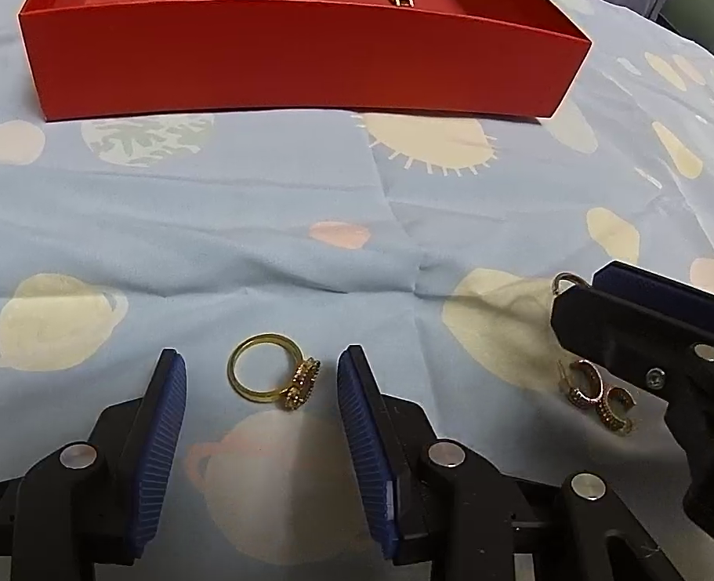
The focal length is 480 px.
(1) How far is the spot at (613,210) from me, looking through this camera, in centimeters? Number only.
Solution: 21.4
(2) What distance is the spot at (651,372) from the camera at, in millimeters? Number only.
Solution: 100
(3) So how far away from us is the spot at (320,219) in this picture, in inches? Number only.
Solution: 6.3
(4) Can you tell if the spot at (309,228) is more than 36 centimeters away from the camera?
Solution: No.
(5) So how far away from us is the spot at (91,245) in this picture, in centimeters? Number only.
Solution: 12.8
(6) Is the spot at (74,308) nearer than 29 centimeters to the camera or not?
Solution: Yes.
